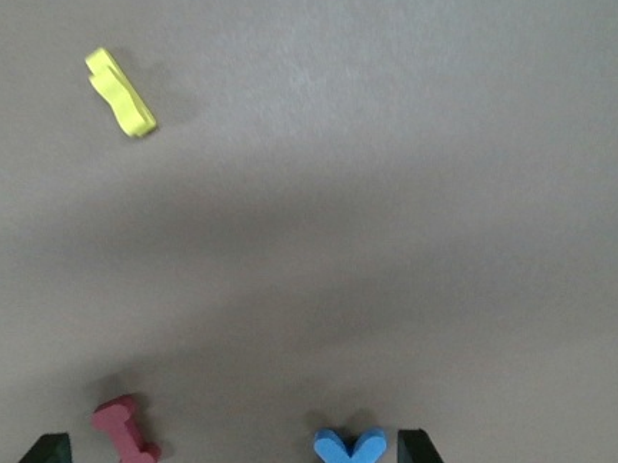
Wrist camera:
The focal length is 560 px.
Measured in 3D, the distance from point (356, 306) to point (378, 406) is four centimetres.
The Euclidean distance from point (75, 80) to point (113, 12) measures three centimetres.
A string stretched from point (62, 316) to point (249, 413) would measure nine centimetres.
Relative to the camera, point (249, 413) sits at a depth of twenty-two centimetres.
